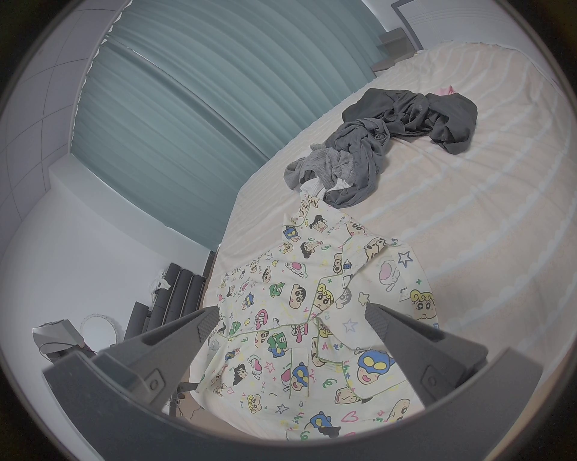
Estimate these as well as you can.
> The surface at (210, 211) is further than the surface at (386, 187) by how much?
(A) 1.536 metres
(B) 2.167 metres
(A) 1.536 metres
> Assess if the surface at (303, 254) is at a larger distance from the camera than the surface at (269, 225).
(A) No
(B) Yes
(A) No
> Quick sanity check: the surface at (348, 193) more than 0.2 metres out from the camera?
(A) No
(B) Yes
(B) Yes
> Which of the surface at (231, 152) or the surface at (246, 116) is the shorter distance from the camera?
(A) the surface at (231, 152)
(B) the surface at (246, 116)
(B) the surface at (246, 116)
